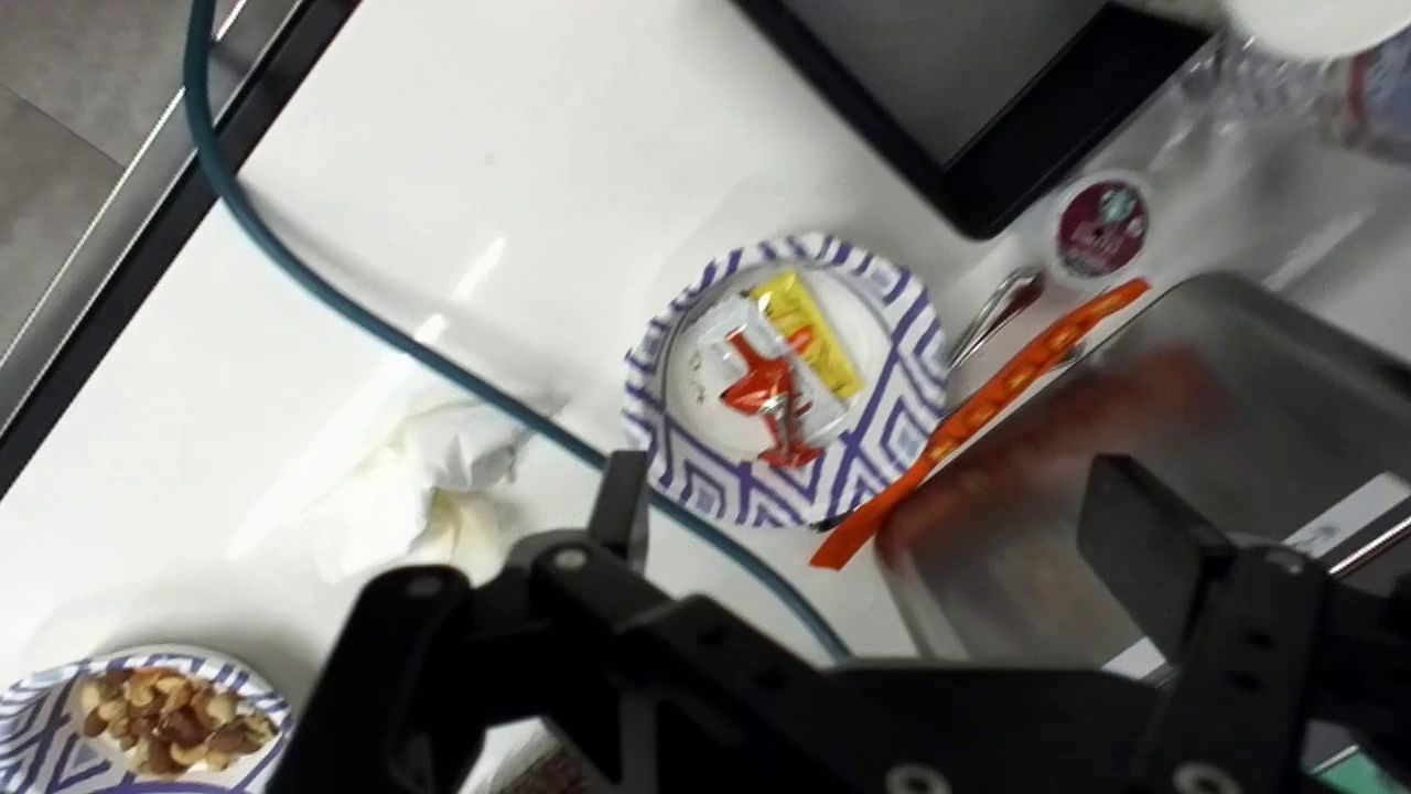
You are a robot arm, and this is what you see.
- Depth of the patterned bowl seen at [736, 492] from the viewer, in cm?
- It's roughly 40.0 centimeters from the lens.
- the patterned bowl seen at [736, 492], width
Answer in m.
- It measures about 0.149 meters.
